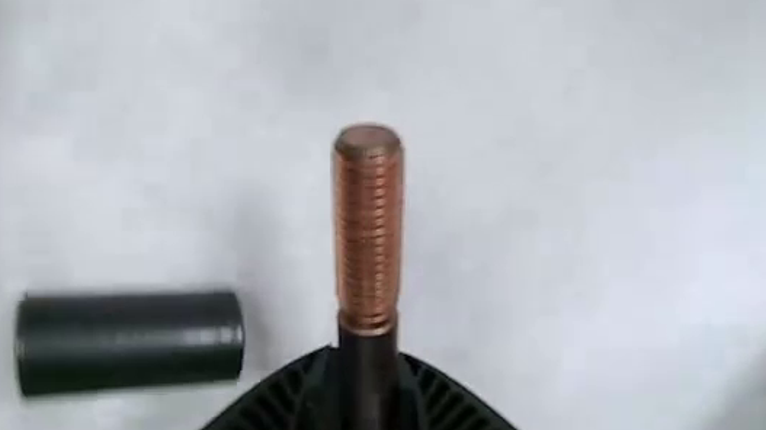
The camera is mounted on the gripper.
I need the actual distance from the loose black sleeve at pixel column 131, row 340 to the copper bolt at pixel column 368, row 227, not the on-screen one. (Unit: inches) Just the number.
1.9
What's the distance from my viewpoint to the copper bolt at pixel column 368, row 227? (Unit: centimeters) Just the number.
9.8
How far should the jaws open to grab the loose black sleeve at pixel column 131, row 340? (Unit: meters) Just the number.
0.017
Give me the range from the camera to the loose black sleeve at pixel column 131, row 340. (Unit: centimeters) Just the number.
11.3
